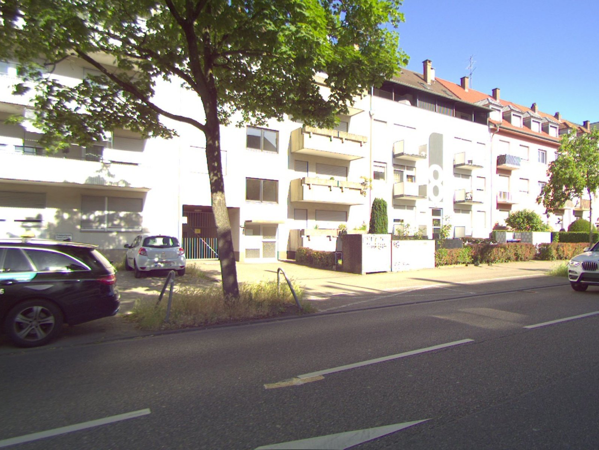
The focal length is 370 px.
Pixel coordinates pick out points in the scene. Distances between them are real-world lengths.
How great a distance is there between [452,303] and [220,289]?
5.25 meters

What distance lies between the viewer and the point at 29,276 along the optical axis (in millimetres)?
5207

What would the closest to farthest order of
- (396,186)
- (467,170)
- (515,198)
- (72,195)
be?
(72,195) < (396,186) < (467,170) < (515,198)

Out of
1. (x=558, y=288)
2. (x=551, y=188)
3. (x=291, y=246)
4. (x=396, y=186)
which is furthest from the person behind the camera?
(x=396, y=186)

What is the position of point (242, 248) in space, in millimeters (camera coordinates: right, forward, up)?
(-3070, 20012, -1193)

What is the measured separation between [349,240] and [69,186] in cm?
1223

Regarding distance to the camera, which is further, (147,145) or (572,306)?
(147,145)

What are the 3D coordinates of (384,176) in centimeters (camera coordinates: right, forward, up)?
(593, 2572, 322)

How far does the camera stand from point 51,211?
1557cm

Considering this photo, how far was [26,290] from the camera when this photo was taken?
5207 millimetres

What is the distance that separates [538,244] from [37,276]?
82.9ft

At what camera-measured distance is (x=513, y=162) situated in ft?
106

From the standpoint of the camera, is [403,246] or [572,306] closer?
[572,306]

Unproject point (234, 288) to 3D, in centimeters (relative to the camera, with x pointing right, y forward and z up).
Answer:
(-133, 752, -124)

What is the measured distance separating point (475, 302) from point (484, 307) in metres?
0.80

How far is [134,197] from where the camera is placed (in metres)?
17.2

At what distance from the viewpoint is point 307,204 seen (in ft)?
72.9

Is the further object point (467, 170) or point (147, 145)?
point (467, 170)

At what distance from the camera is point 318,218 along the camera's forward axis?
22751 mm

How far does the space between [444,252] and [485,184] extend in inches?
682

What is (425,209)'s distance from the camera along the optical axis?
27.6 metres

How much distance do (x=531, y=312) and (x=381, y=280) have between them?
5210 mm

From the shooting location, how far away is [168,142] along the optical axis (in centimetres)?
1799
